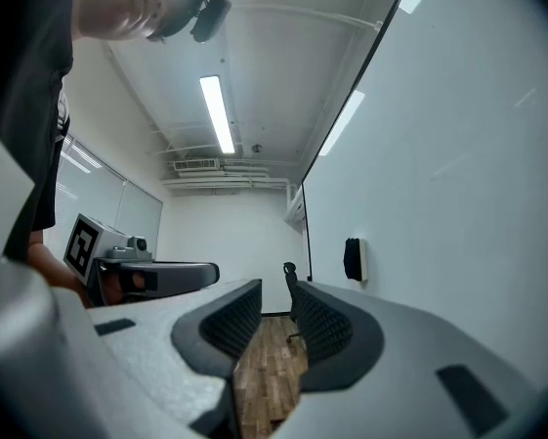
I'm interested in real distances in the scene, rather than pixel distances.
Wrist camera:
Straight-line distance, the point at column 271, row 279 to the point at column 396, row 218: 2.95 m.
Straight-line distance, the point at column 206, row 127 to the point at column 230, row 240: 2.21 m.
Measured from the camera, the point at column 396, row 218 is 0.25 m away.
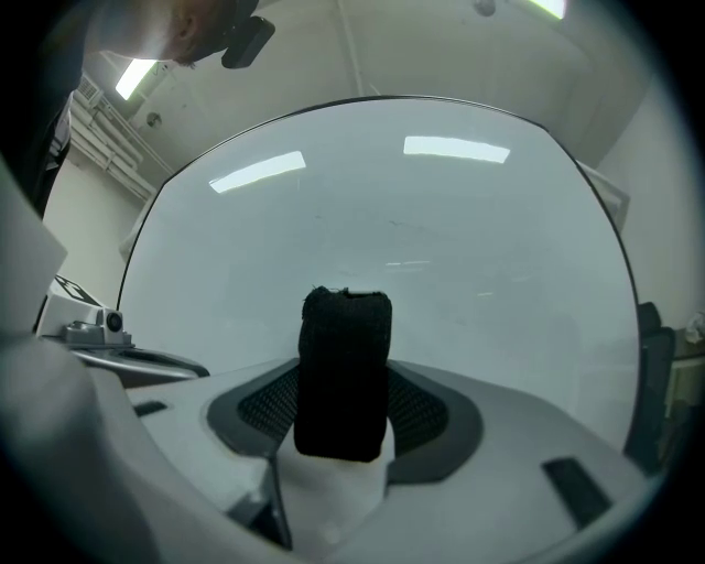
Straight-line distance, the point at column 410, row 232 to the point at column 284, row 183: 0.17 m.
Straight-line distance, the point at column 214, row 216 to the point at column 361, row 163: 0.23 m.
Measured from the camera, the point at column 410, row 232 is 0.15 m away.
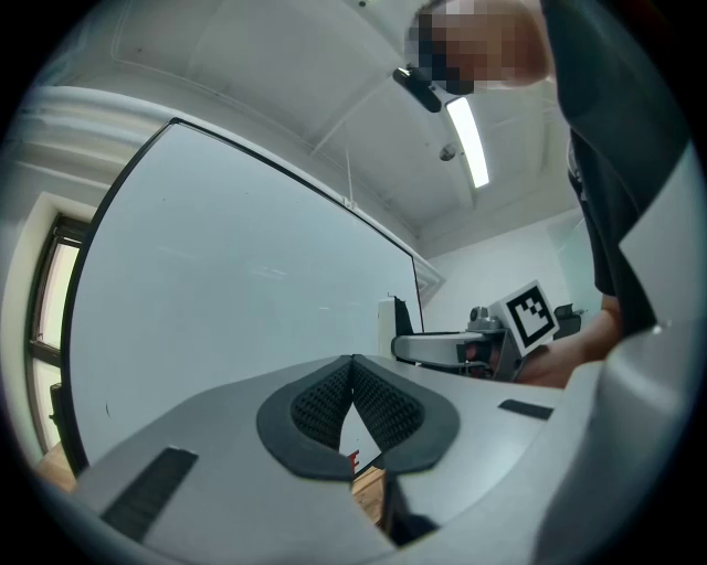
Straight-line distance, the point at column 482, row 251 to the point at column 253, row 238: 3.22 m.
Straight-line distance, the point at column 478, row 297 to the point at column 227, row 283: 3.03 m.
Measured from the camera, the point at column 253, row 238 is 0.32 m away.
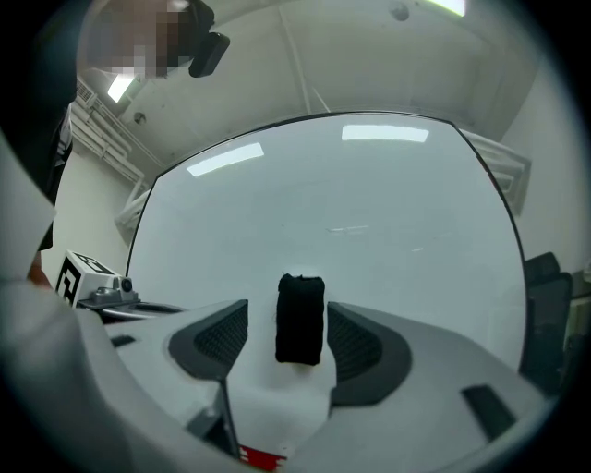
Straight-line distance, the point at column 195, row 146 to the point at column 387, row 158: 2.56 m.
Straight-line distance, the point at column 297, row 184 to the point at column 173, row 291: 0.35 m.
Measured from the camera, the point at column 249, row 348 is 0.18 m away.
